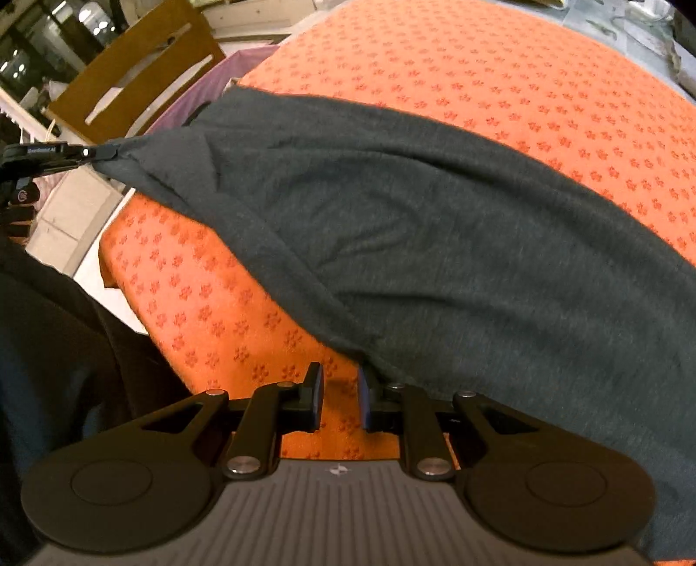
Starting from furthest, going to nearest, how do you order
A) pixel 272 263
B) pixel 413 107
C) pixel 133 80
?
1. pixel 133 80
2. pixel 413 107
3. pixel 272 263

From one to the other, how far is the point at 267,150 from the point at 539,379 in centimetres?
24.9

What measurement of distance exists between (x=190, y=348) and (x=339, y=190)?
0.504 feet

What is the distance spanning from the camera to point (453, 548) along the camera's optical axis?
0.116 ft

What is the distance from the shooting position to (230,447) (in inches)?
2.41

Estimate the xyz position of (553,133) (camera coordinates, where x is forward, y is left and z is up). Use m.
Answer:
(0.196, -0.171, 0.128)

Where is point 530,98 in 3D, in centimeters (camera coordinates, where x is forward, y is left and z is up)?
(21.2, -16.7, 17.2)

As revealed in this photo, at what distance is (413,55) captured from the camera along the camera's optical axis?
0.866 ft

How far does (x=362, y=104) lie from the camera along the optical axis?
241mm

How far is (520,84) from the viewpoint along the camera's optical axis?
22.0 cm

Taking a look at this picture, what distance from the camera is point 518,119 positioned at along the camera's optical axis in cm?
20.9

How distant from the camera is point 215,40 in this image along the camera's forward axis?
578mm

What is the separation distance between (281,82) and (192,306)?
25.5cm

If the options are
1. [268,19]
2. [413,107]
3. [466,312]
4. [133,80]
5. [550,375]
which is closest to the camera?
[550,375]

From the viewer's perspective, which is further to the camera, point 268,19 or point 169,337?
point 268,19

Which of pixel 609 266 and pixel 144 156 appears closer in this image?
pixel 609 266

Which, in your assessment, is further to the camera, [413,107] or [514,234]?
[413,107]

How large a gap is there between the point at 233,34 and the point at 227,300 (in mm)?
3271

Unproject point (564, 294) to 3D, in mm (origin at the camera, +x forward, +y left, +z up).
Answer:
(148, -122, -1)

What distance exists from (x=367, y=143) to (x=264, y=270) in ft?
0.39

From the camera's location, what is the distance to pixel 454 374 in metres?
0.16

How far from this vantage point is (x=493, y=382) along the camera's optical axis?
15.1 centimetres

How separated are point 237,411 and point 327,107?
0.844 feet
